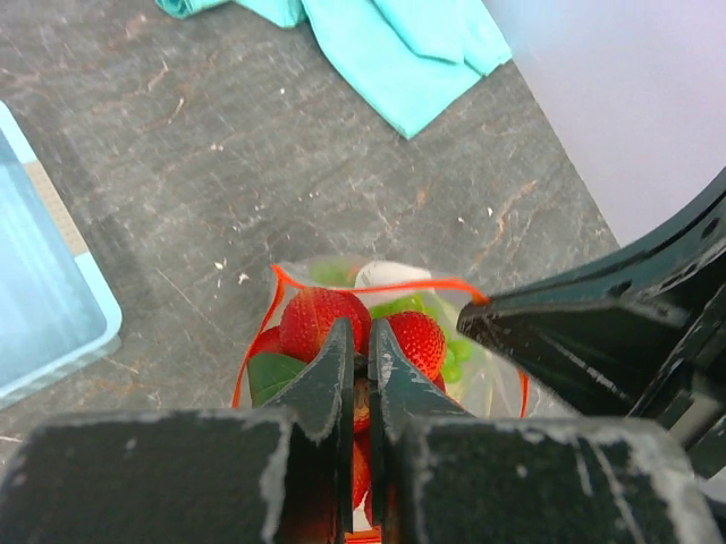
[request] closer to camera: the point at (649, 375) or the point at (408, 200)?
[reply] point at (649, 375)
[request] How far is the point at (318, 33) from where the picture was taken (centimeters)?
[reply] 51.7
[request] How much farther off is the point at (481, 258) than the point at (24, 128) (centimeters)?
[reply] 13.5
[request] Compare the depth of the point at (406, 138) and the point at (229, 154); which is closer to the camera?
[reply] point at (229, 154)
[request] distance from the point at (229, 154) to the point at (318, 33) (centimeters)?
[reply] 18.9
